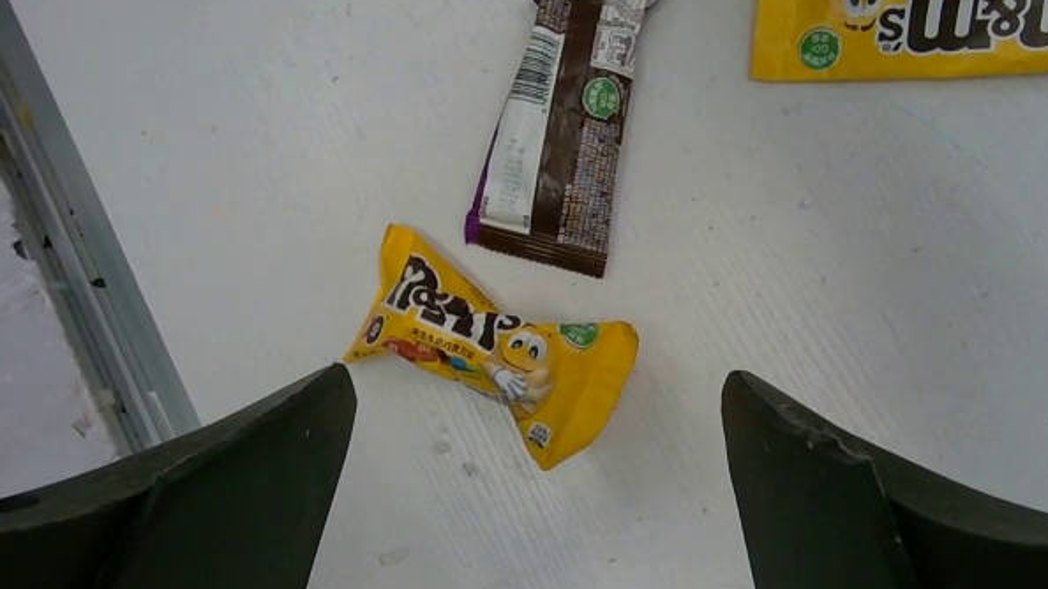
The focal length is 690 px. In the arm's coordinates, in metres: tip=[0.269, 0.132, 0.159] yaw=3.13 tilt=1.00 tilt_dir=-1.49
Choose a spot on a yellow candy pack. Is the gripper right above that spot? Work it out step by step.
Yellow candy pack: at (558, 374)
Where the gripper would land: (588, 386)
Gap right in the image ≈ -0.011 m
Gap up in the image ≈ 0.004 m
Image right, in the arm's axes = (cos(yaw), sin(yaw)) = (cos(3.13), sin(3.13)) = (-1.000, 0.012)
Image up, in the arm's axes = (-sin(yaw), cos(yaw)) = (-0.012, -1.000)
Move = gap right × image right + gap up × image up = -0.011 × (-1.000, 0.012) + 0.004 × (-0.012, -1.000) = (0.011, -0.004) m
Goal = tip + move = (0.269, 0.132) + (0.011, -0.004) = (0.280, 0.128) m
Distance to move = √(0.011² + (-0.004)²) = 0.012 m
Lined up (within 0.02 m)? 0.012 < 0.02, so yes
